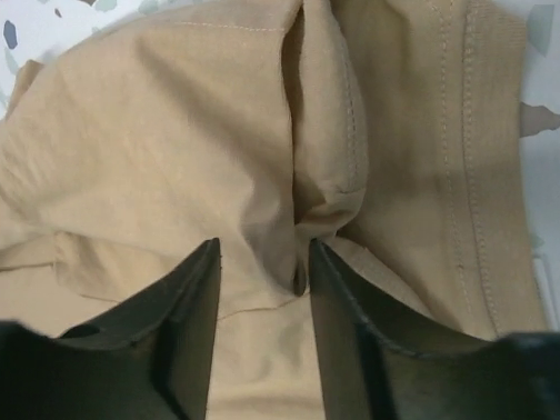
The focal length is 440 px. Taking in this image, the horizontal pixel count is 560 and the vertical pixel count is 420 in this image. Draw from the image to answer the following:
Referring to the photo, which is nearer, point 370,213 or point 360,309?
point 360,309

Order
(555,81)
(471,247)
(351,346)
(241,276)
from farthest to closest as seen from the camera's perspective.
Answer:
1. (241,276)
2. (471,247)
3. (555,81)
4. (351,346)

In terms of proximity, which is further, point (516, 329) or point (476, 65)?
point (516, 329)

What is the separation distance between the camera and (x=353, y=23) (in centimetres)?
15.0

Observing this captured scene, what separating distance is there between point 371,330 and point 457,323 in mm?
119

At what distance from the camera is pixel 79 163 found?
20.5 centimetres

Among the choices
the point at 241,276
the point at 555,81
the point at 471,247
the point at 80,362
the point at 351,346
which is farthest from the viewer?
the point at 241,276

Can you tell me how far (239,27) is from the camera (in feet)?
0.45

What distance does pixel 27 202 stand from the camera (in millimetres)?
229

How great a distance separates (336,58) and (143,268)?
18.4 centimetres

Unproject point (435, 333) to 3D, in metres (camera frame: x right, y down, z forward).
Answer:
(0.026, 0.021, 0.075)

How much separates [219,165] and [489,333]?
124 mm

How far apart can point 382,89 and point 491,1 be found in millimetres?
42

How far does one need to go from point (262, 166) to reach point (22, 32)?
7.06 inches

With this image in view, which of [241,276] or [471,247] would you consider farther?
[241,276]

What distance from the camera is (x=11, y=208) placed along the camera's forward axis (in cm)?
23.5

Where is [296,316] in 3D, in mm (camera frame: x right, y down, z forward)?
(8, 52, 218)

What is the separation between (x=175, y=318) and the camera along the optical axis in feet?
0.27

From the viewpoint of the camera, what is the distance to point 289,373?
236mm

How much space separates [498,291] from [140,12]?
0.627 feet

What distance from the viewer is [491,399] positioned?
0.122 ft

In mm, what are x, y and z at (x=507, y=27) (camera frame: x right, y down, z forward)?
(69, -56, 133)

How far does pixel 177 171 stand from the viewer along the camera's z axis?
173 millimetres
